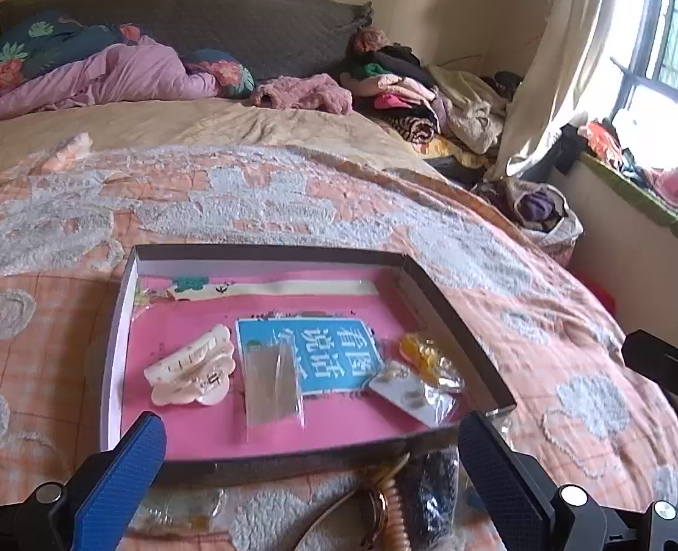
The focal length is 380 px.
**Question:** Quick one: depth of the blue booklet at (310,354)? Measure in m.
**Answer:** About 0.310 meters

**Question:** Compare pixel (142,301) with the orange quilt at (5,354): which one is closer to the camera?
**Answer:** The orange quilt at (5,354)

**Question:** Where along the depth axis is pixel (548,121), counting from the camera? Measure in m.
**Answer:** About 1.521 meters

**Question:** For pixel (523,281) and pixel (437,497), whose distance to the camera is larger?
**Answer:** Pixel (523,281)

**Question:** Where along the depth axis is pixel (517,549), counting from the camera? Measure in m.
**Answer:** About 0.060 meters

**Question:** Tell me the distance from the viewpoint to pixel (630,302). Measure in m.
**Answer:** About 1.360 meters

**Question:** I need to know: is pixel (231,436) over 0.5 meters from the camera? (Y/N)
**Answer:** N

